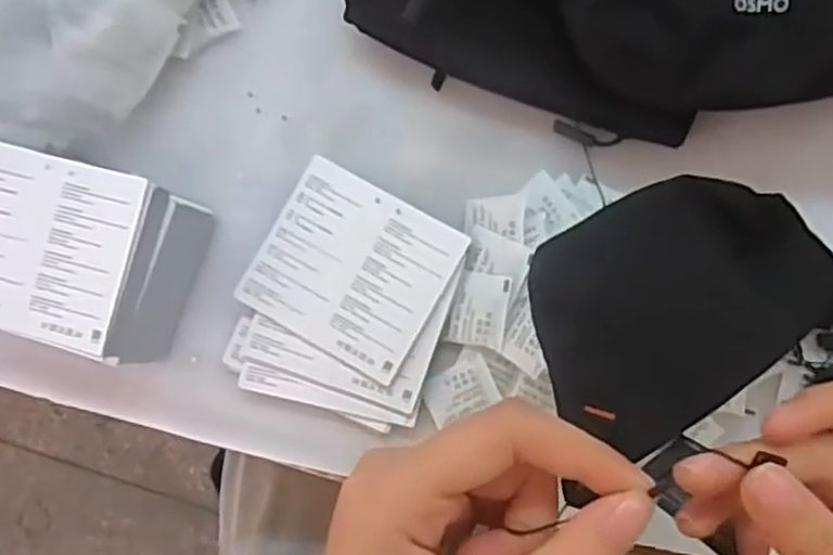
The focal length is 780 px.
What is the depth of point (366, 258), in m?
0.42
